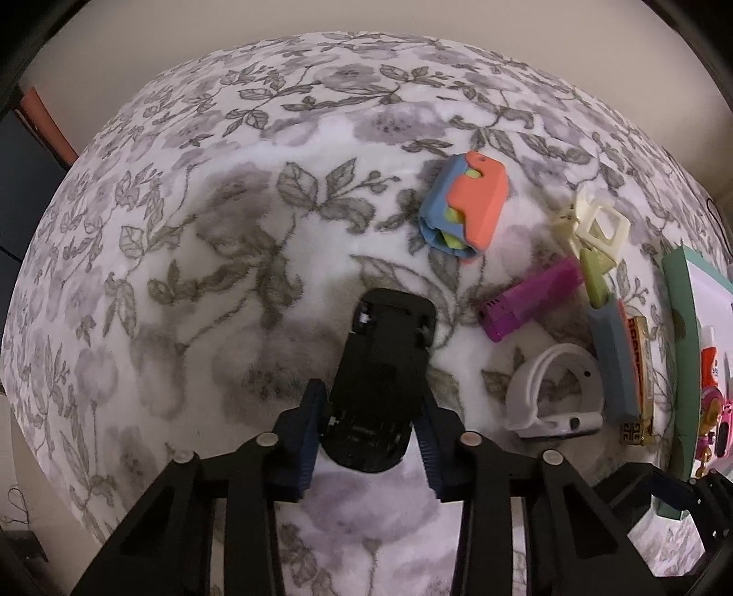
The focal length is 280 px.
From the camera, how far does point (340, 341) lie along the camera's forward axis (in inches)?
5.35

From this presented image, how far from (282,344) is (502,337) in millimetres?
109

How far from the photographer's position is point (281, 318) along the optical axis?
5.50 inches

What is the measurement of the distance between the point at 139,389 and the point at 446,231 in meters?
0.201

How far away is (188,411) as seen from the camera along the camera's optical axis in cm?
12.6

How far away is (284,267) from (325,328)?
0.041 metres

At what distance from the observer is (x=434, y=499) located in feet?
0.367

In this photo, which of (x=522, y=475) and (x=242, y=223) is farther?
(x=242, y=223)

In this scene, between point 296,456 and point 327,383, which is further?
point 327,383

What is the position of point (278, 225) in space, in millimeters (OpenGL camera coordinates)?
(-51, 53, -156)

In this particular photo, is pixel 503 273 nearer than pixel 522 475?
No

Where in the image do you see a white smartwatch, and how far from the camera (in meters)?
[555, 394], 0.123 meters

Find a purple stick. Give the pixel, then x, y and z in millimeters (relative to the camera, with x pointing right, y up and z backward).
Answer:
(532,300), at (87, 7, -128)

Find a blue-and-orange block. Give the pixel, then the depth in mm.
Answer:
(465, 206), 132 mm

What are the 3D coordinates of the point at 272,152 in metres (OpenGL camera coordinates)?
(-0.068, 0.119, -0.174)

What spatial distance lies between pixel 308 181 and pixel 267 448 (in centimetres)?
15.6

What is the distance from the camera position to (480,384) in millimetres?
127

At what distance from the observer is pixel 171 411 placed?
0.126 metres

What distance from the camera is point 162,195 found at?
17.3 centimetres

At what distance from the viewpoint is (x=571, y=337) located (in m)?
0.132

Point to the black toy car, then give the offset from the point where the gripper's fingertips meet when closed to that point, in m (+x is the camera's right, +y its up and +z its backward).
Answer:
(383, 383), offset (0.007, 0.009, 0.025)
